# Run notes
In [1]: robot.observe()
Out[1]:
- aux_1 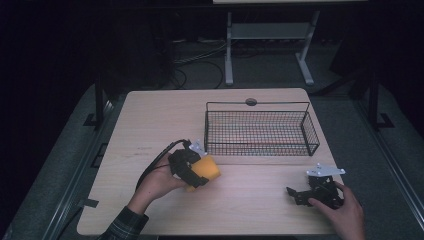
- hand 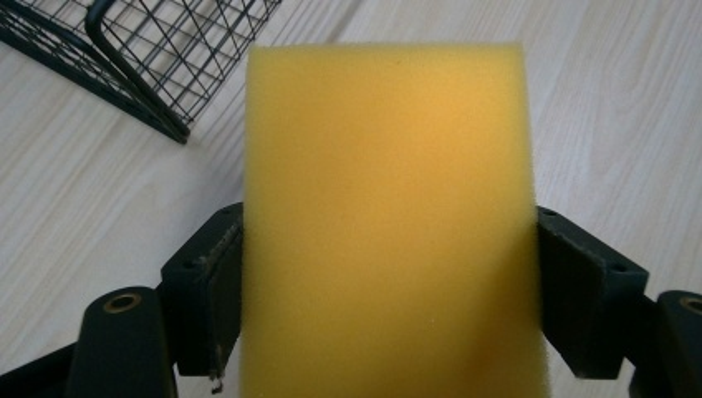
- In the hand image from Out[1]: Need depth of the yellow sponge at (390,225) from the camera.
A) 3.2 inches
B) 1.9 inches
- A) 3.2 inches
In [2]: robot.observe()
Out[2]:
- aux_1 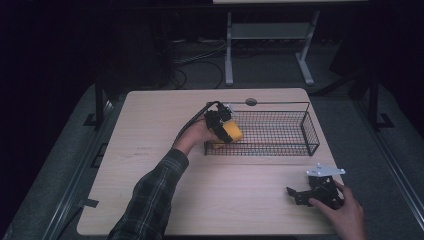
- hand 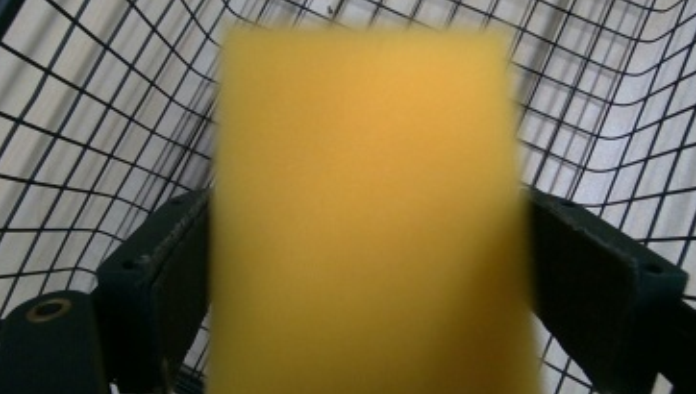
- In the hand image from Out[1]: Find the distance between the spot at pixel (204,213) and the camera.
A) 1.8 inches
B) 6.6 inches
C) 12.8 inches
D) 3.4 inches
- B) 6.6 inches
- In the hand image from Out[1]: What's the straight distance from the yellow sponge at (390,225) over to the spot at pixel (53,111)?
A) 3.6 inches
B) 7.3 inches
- B) 7.3 inches
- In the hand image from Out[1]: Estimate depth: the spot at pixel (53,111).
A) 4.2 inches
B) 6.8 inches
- B) 6.8 inches
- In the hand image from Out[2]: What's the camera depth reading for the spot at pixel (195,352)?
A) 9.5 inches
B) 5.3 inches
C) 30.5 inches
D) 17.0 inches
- B) 5.3 inches
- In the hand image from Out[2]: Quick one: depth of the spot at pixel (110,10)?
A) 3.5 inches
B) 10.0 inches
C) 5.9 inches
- C) 5.9 inches
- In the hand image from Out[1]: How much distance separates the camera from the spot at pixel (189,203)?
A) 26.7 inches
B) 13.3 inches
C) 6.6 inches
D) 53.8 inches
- C) 6.6 inches
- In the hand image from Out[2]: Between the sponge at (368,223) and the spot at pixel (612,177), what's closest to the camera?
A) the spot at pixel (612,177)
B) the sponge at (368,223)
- B) the sponge at (368,223)
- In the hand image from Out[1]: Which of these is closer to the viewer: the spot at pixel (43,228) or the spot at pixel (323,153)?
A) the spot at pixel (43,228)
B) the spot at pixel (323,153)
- B) the spot at pixel (323,153)
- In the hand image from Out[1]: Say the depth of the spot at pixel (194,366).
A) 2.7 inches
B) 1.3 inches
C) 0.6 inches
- A) 2.7 inches
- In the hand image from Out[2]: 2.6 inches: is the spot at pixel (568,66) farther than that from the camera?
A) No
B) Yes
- B) Yes
